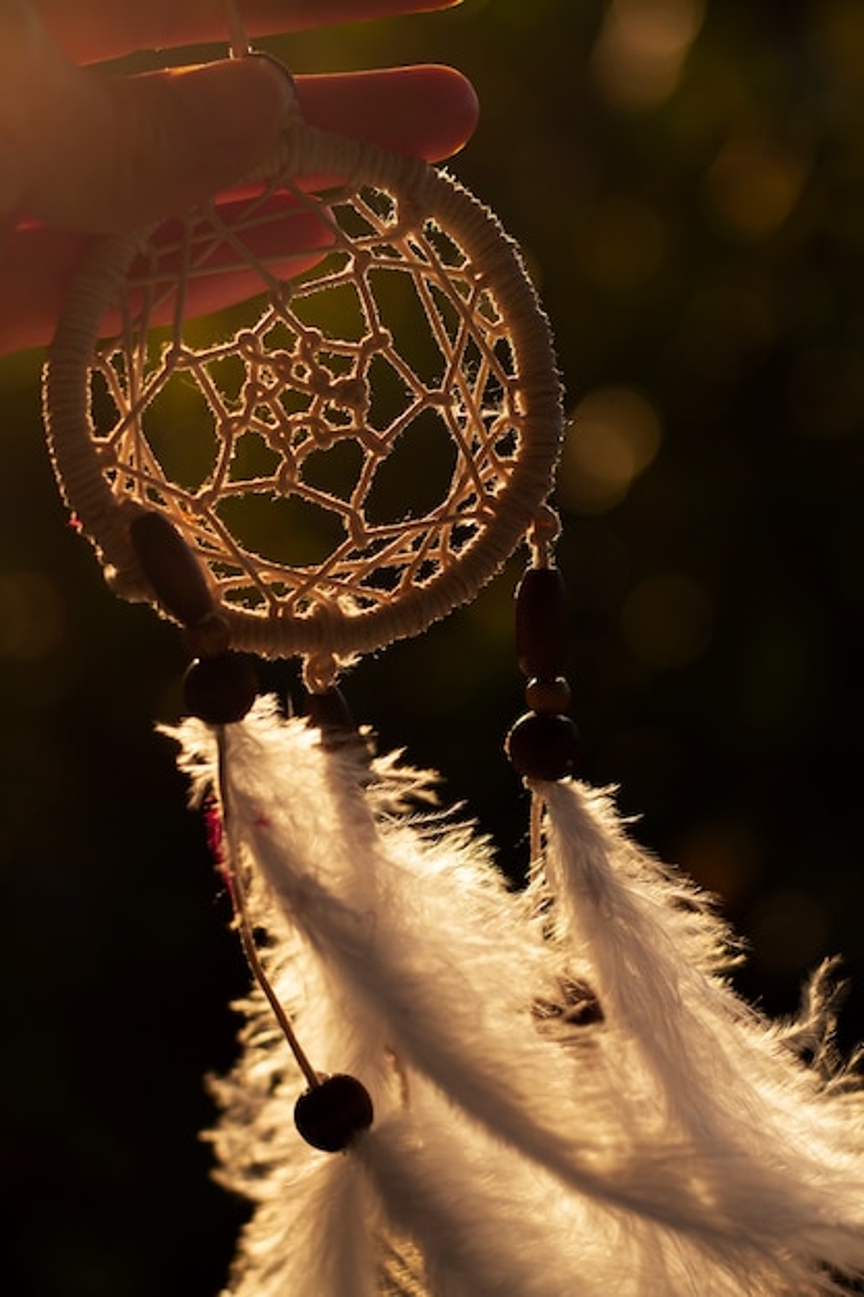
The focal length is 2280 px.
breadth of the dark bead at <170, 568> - 0.3 in
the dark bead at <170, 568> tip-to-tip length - 0.8 in
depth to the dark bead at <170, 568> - 14.1 in
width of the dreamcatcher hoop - 3.4 in
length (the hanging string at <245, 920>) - 2.3 in
